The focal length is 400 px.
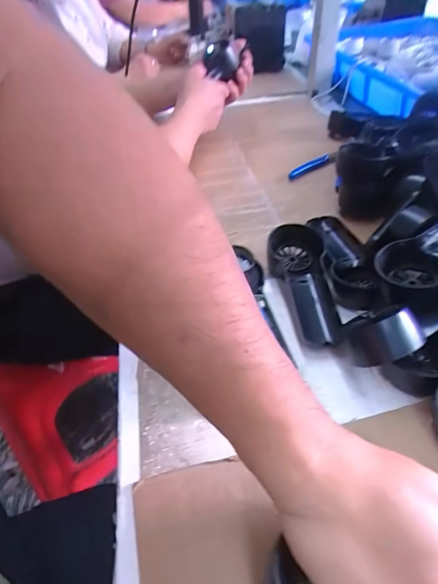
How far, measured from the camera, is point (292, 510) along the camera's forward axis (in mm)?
178

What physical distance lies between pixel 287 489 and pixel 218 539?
11.2 cm

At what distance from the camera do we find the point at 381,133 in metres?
0.579

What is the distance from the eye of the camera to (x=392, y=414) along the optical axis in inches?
12.32

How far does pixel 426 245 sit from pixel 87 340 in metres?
0.486

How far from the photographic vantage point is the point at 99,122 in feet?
0.680

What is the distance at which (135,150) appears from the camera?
250 mm

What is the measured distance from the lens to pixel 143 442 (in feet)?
1.018

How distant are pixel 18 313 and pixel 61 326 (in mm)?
64

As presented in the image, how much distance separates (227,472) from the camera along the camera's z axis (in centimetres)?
28.7

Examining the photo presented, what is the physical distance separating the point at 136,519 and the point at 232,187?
0.438 metres

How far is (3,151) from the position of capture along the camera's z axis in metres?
0.220

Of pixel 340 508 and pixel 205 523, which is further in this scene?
pixel 205 523

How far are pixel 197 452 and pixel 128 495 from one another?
0.056 meters

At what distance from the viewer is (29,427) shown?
794mm

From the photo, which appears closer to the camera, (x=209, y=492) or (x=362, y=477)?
(x=362, y=477)

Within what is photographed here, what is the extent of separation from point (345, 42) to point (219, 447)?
99.3 cm

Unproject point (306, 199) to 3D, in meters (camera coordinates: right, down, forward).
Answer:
(0.121, -0.128, 0.551)

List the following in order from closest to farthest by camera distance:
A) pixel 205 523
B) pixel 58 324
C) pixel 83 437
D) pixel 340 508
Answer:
pixel 340 508
pixel 205 523
pixel 58 324
pixel 83 437

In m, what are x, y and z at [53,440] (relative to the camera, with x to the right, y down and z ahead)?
(-0.338, 0.303, 0.812)

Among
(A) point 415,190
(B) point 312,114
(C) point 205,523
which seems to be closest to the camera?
(C) point 205,523

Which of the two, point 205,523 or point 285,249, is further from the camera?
point 285,249

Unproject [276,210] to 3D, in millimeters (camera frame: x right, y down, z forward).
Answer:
(78, -110, 538)
